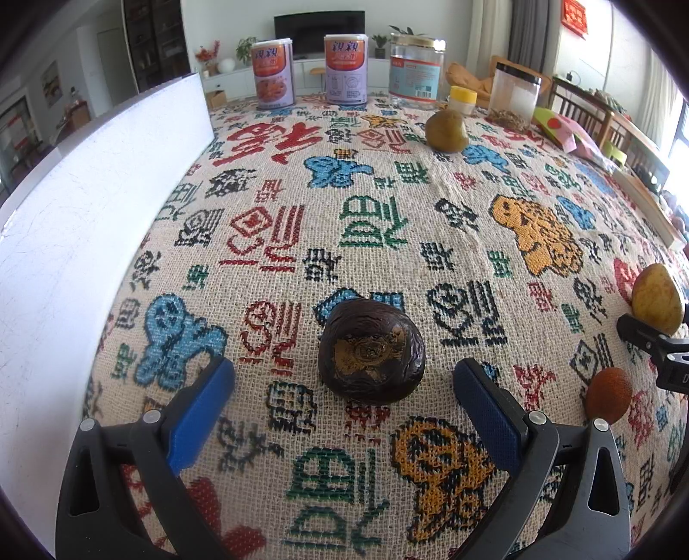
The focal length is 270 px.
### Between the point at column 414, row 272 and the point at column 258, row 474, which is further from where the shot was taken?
the point at column 414, row 272

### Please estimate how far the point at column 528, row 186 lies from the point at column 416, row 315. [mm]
205 millimetres

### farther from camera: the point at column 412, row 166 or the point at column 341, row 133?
the point at column 341, row 133

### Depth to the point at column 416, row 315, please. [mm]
125 millimetres

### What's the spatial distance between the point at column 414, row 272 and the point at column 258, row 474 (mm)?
125 millimetres

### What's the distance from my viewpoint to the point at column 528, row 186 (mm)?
205 millimetres

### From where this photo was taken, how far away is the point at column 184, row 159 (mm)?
215 millimetres

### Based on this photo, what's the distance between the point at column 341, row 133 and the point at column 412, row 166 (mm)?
98 millimetres

